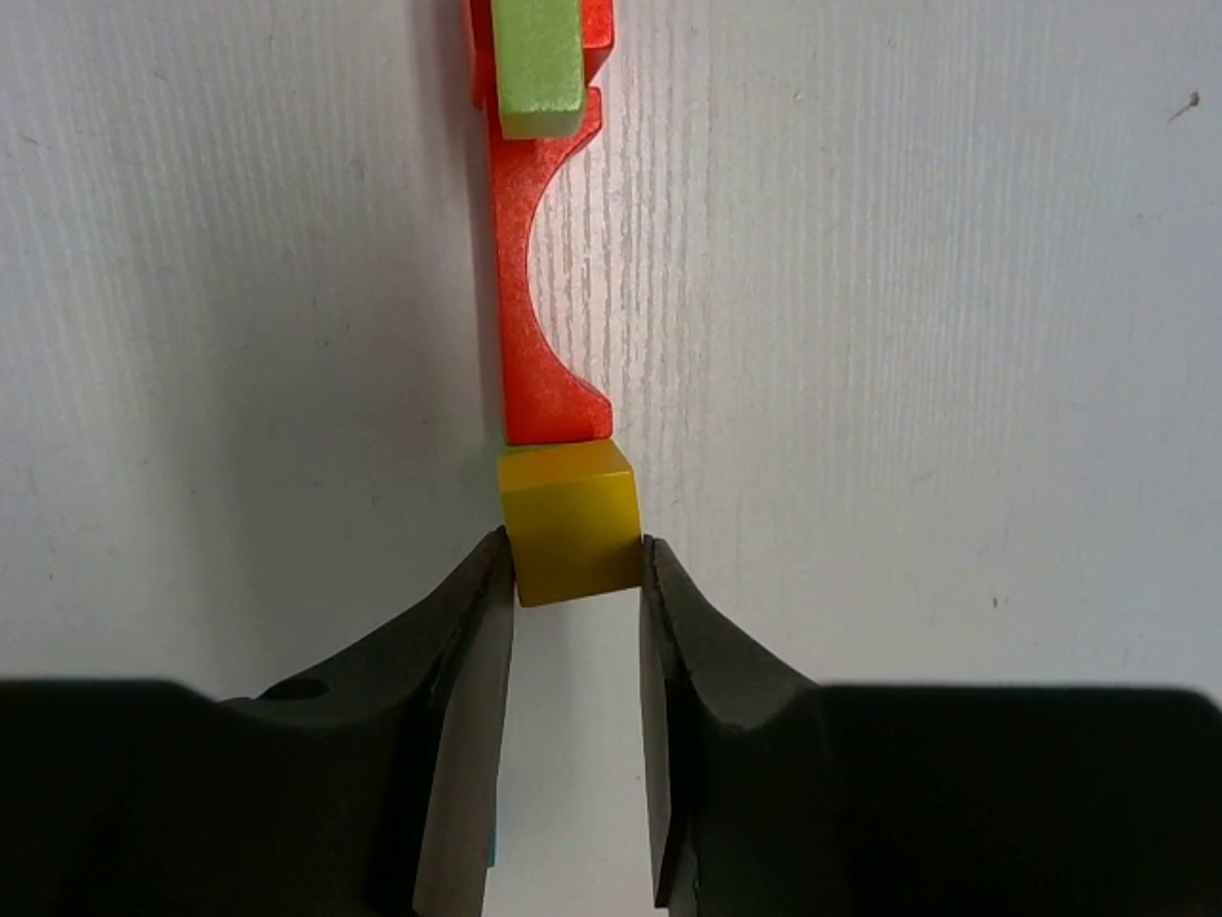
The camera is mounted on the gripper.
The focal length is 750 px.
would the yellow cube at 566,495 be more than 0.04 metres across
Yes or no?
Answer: No
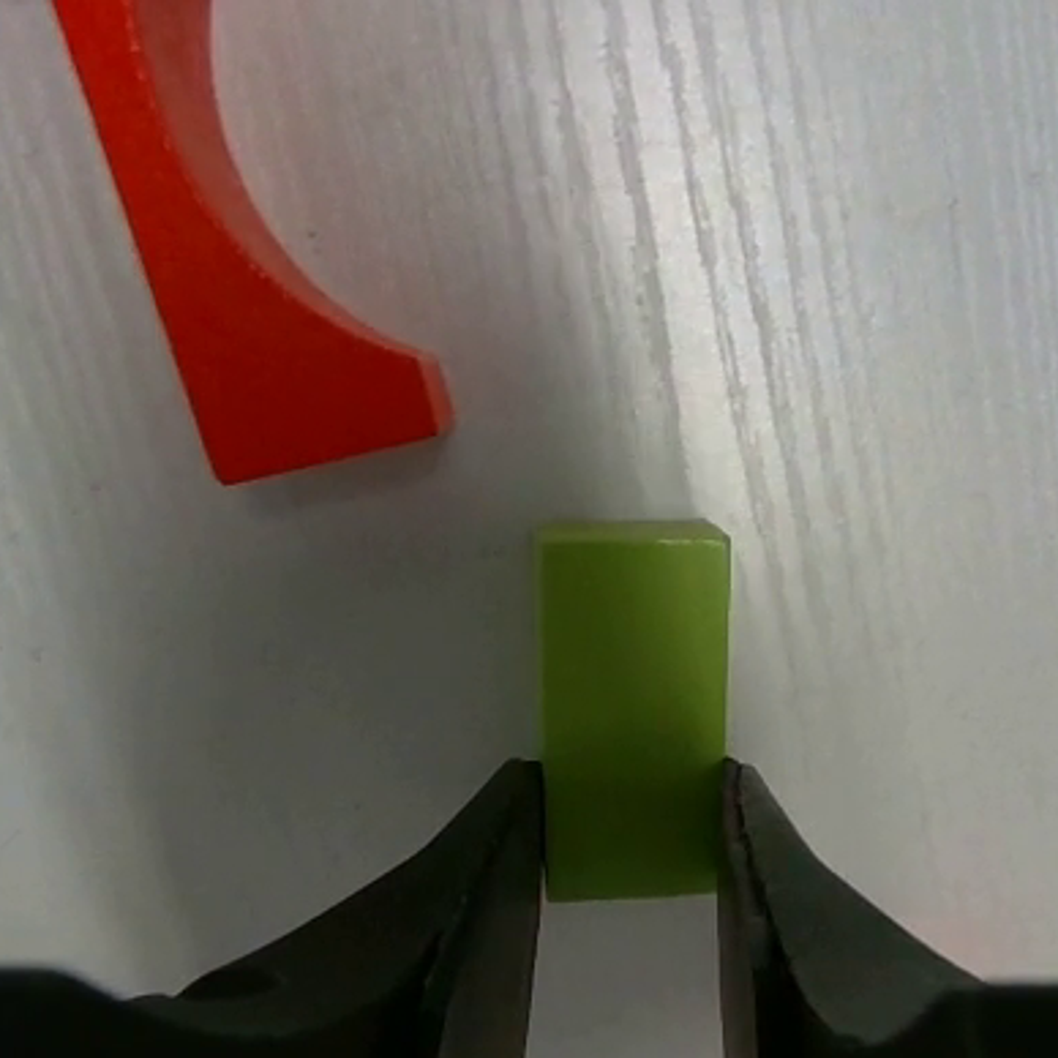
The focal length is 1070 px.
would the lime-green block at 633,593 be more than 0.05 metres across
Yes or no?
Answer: No
